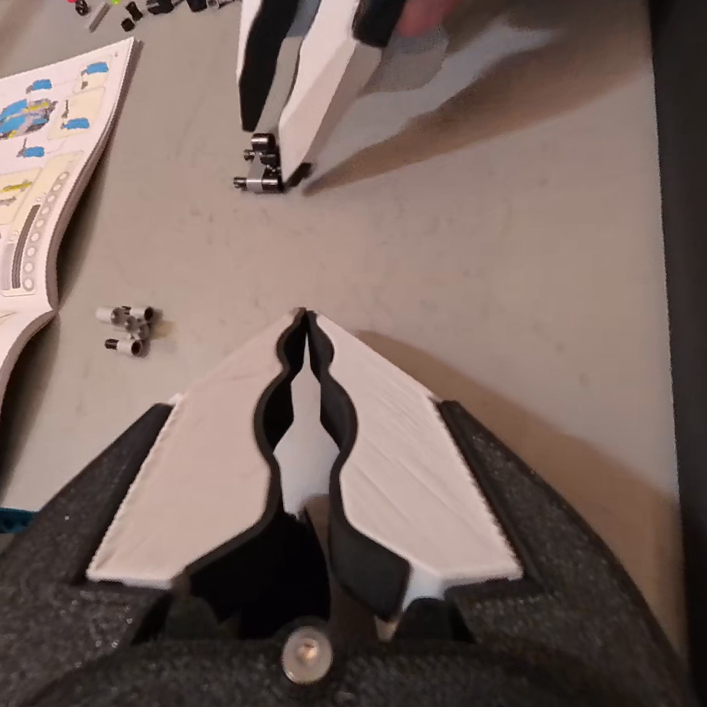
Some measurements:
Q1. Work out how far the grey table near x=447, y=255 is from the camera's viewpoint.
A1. 0.175 m

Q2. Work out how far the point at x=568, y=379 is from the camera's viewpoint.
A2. 0.150 m

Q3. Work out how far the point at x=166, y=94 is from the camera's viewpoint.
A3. 0.253 m

